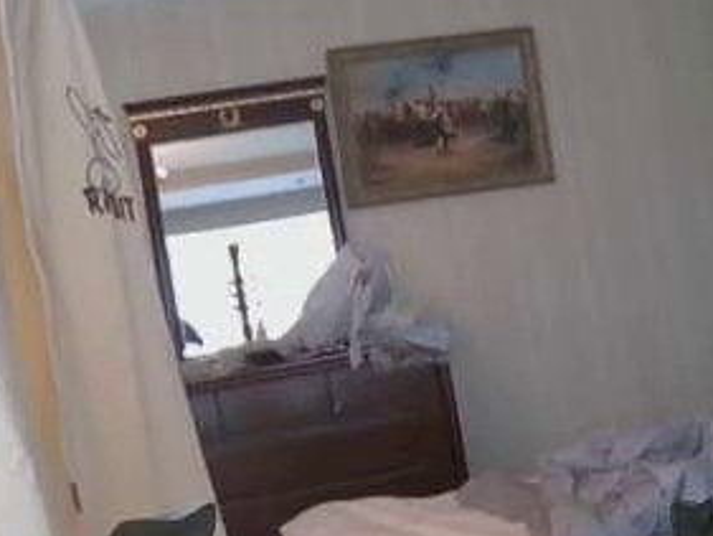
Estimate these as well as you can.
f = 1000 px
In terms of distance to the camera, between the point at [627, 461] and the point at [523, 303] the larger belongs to the point at [523, 303].
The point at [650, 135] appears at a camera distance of 3.9 m.
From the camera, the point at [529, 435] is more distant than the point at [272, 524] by 0.6 m.
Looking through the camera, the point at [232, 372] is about 3.2 m away.
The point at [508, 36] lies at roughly 3.9 m from the camera.
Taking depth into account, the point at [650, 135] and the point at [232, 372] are 1.9 m apart.
